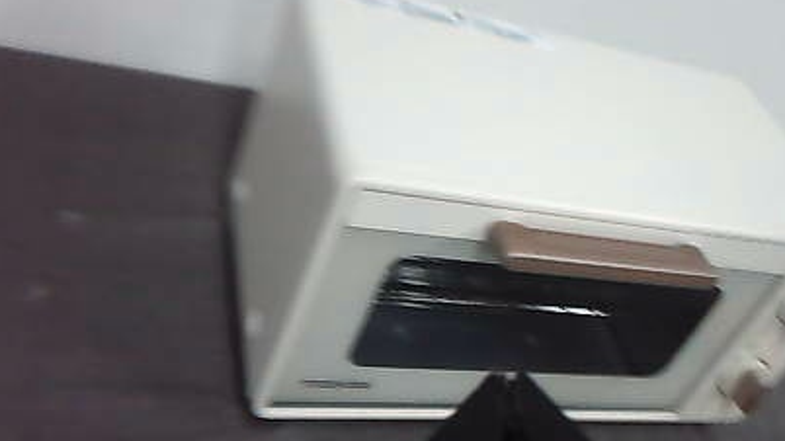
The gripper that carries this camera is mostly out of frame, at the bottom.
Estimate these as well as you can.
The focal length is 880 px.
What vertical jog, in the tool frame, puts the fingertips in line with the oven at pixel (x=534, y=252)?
9.3cm down
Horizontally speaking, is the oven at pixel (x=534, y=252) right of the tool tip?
Yes
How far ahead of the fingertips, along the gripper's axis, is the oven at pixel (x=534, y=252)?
29.3cm
